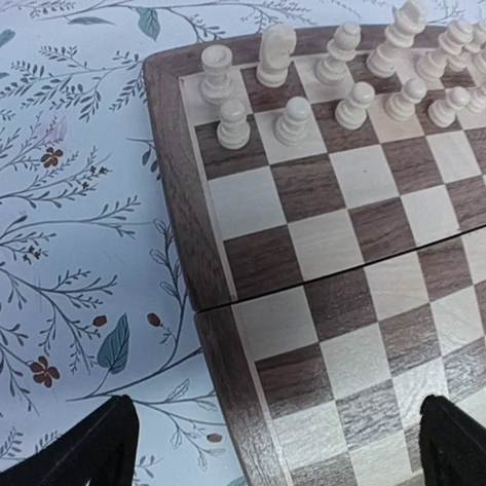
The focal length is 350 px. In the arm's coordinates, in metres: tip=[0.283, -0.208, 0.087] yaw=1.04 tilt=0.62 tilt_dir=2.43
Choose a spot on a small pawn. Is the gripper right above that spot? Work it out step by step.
Small pawn: pixel (351, 108)
Spot straight below the gripper: (261, 378)
Offset right in the picture ≈ 0.044 m
Offset up in the picture ≈ 0.129 m
Picture right, in the arm's axes = (cos(yaw), sin(yaw)) = (cos(1.04), sin(1.04)) = (0.506, 0.862)
Picture up, in the arm's axes = (-sin(yaw), cos(yaw)) = (-0.862, 0.506)
Move = offset right · picture right + offset up · picture up = 0.044 · (0.506, 0.862) + 0.129 · (-0.862, 0.506) = (-0.089, 0.103) m
Goal = tip + move = (0.283, -0.208) + (-0.089, 0.103) = (0.194, -0.105) m
Distance to move = √((-0.089)² + 0.103²) = 0.136 m
Lined up (within 0.02 m)? 0.136 ≥ 0.02, so no
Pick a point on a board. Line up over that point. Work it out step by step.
Board: pixel (380, 266)
Spot straight below the gripper: (261, 378)
Offset right in the picture ≈ 0.058 m
Offset up in the picture ≈ 0.051 m
Picture right, in the arm's axes = (cos(yaw), sin(yaw)) = (cos(1.04), sin(1.04)) = (0.506, 0.862)
Picture up, in the arm's axes = (-sin(yaw), cos(yaw)) = (-0.862, 0.506)
Move = offset right · picture right + offset up · picture up = 0.058 · (0.506, 0.862) + 0.051 · (-0.862, 0.506) = (-0.015, 0.076) m
Goal = tip + move = (0.283, -0.208) + (-0.015, 0.076) = (0.268, -0.132) m
Distance to move = √((-0.015)² + 0.076²) = 0.077 m
Already lined up (within 0.02 m)? 0.077 ≥ 0.02, so no
